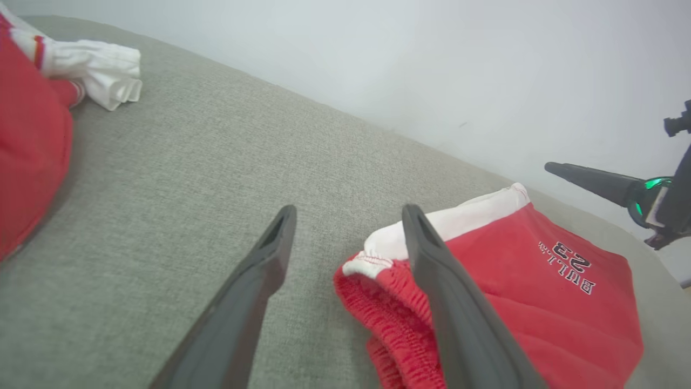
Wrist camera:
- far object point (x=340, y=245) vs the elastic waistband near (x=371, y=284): Point (x=340, y=245)
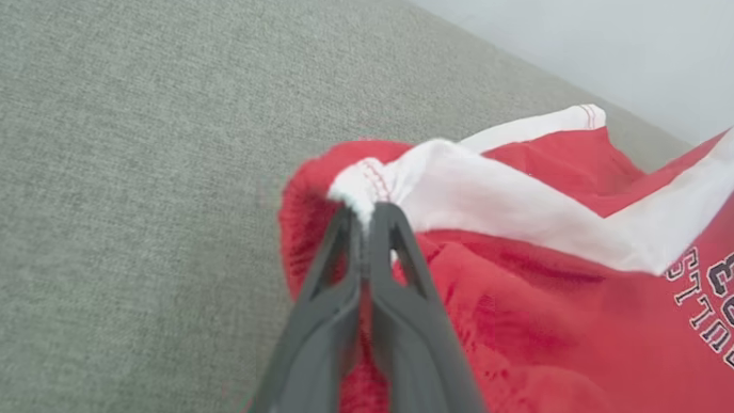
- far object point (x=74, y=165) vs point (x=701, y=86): Point (x=701, y=86)
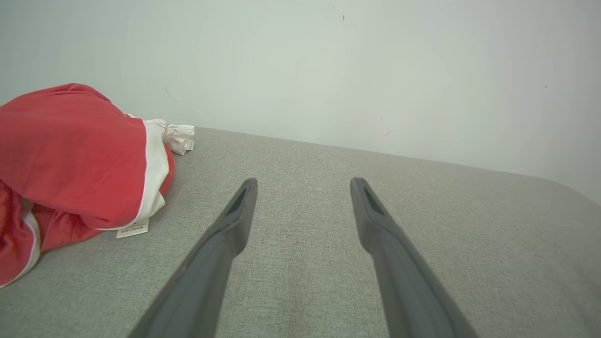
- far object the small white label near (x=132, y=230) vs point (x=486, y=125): Point (x=486, y=125)
